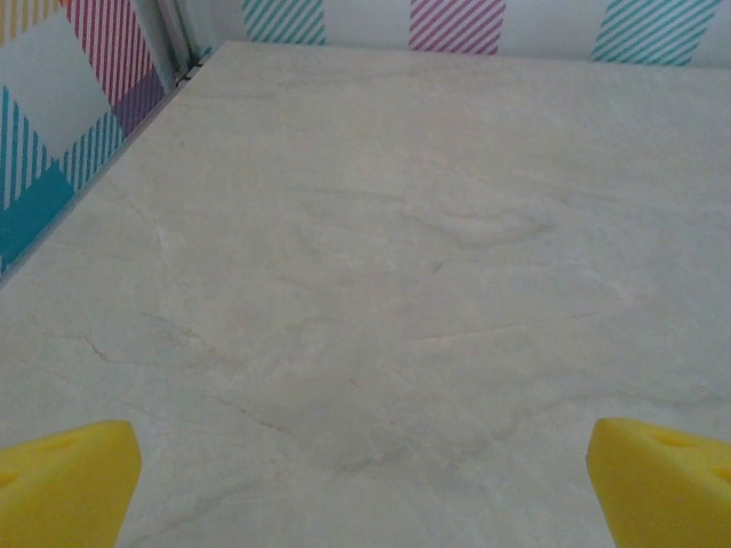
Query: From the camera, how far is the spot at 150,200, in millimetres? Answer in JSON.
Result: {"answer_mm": 318}
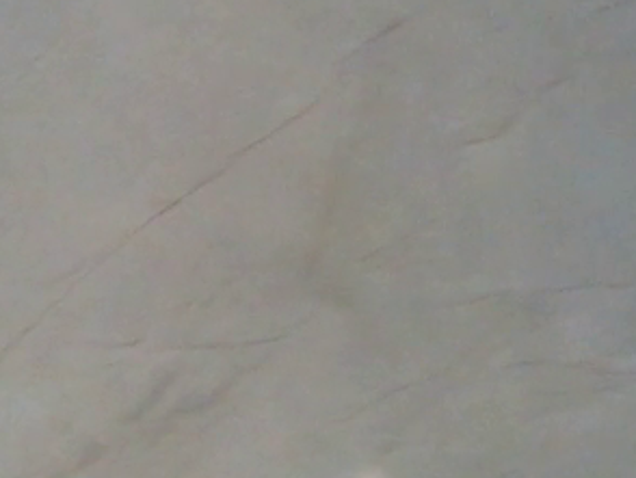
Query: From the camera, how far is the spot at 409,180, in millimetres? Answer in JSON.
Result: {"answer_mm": 277}
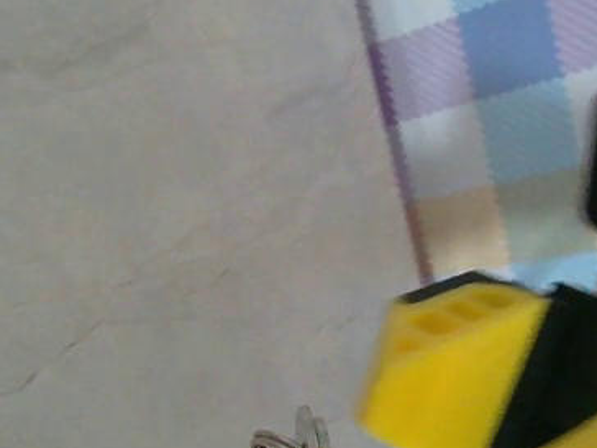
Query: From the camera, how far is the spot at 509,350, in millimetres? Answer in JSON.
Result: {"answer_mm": 164}
